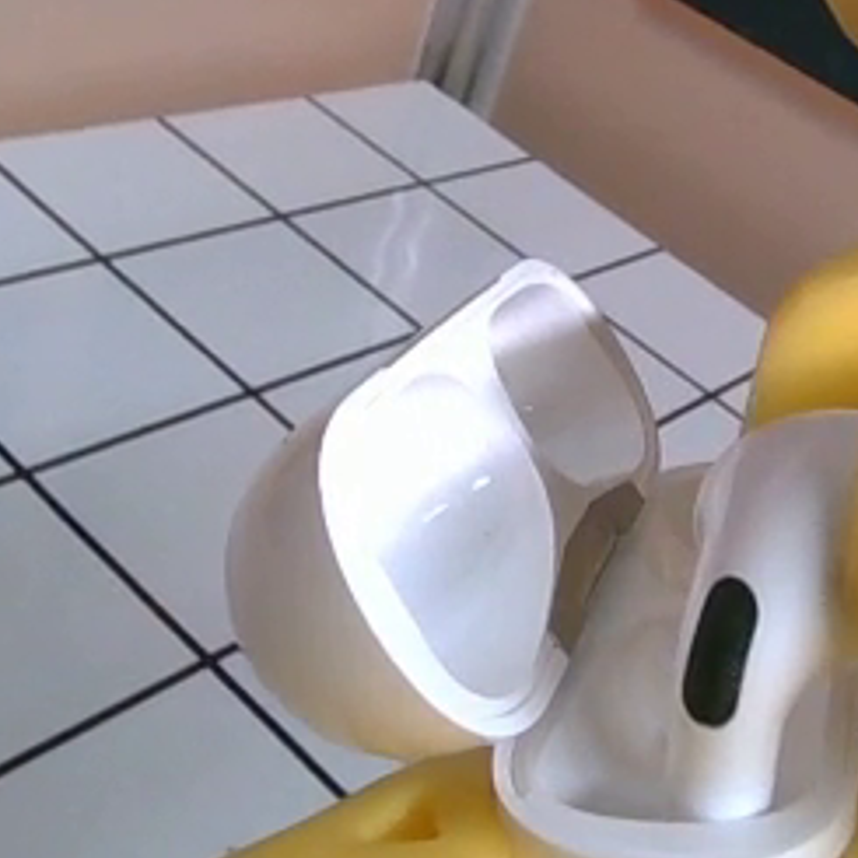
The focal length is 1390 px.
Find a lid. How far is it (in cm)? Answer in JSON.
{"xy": [478, 464], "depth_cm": 9.3}
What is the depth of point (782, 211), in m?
0.80
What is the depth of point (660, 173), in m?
0.84
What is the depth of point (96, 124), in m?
0.70
